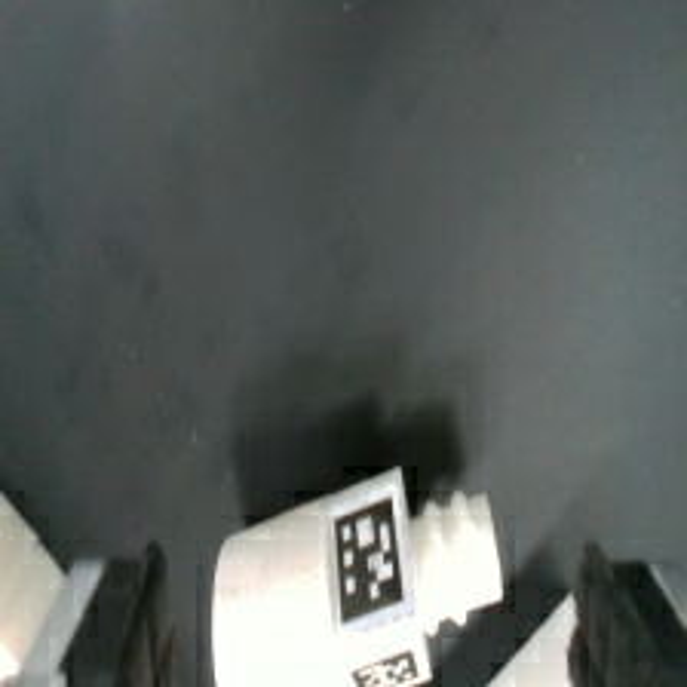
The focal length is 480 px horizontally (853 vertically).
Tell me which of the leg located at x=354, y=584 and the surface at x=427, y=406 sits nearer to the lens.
the leg located at x=354, y=584
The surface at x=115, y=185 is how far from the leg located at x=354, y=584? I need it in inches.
4.1 in
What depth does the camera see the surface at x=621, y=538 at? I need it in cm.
18.4 cm
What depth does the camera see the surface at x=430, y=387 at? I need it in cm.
17.1 cm
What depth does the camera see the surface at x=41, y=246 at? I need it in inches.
6.4 in
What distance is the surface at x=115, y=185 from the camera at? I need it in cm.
15.7 cm
